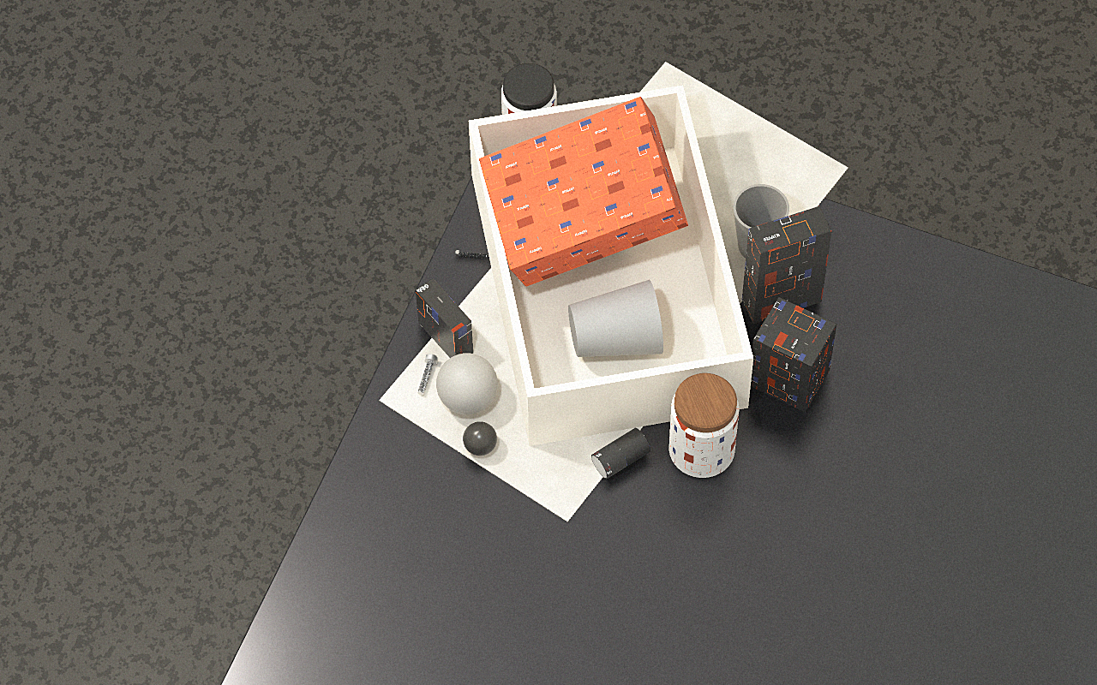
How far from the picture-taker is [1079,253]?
435.7 centimetres

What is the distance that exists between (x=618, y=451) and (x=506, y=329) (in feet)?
0.697

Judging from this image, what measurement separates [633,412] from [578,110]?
379mm

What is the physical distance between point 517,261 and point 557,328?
0.430 ft

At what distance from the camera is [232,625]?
407.4 cm

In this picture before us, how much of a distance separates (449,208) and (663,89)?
3.225ft

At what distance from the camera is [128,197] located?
4.422 metres

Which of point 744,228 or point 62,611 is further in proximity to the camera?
point 62,611

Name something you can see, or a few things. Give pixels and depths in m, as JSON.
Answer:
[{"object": "jar", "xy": [704, 425], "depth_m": 3.246}]

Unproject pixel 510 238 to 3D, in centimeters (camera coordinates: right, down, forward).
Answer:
(-4.4, -12.0, 336.4)

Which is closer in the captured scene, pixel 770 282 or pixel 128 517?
pixel 770 282

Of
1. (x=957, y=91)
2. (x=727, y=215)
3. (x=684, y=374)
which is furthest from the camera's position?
(x=957, y=91)

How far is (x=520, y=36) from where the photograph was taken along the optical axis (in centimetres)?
456.1

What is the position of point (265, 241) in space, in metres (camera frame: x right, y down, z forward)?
(-0.427, -0.153, 4.382)

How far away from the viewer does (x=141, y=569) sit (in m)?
4.117

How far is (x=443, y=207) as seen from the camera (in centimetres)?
440.8

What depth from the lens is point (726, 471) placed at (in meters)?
3.358

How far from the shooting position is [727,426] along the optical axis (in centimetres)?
326.4
